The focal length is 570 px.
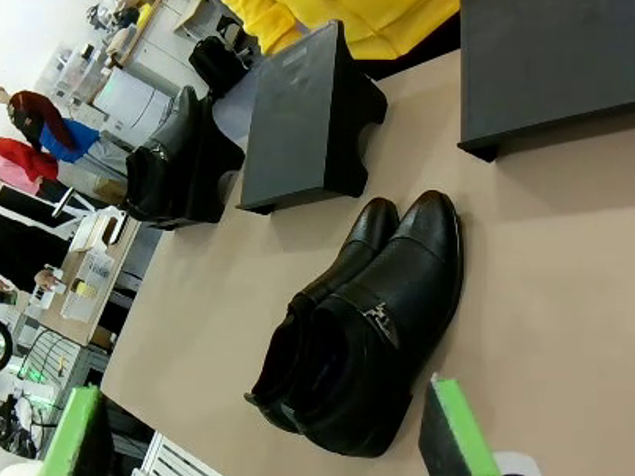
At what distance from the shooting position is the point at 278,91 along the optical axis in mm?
824

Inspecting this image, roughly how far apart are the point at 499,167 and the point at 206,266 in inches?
23.63

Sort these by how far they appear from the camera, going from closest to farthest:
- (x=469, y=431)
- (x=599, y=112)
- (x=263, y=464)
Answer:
(x=469, y=431)
(x=599, y=112)
(x=263, y=464)

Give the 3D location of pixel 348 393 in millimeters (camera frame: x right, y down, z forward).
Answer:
(28, 131, 470)

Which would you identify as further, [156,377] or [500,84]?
[156,377]

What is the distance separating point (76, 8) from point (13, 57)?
0.988 metres

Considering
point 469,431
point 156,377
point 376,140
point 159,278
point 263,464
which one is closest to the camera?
point 469,431

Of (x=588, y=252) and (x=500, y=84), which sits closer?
(x=588, y=252)

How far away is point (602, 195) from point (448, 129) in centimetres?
23.8

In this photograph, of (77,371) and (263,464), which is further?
(77,371)

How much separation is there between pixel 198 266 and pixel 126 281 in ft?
3.819

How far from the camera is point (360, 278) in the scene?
52.5 centimetres

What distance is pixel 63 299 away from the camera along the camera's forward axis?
242.5cm

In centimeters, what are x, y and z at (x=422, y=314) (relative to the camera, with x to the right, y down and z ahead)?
(9.4, 6.8, 50.1)

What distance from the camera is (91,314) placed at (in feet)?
6.560

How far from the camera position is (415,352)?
0.499 metres

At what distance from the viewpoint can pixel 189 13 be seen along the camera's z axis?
15.361ft

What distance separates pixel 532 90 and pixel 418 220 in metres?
0.170

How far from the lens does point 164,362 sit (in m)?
0.958

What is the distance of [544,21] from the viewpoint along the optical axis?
0.454 m

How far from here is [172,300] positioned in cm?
104.9

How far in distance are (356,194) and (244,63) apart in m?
4.549

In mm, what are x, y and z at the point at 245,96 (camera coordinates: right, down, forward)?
(-576, -1171, 4578)
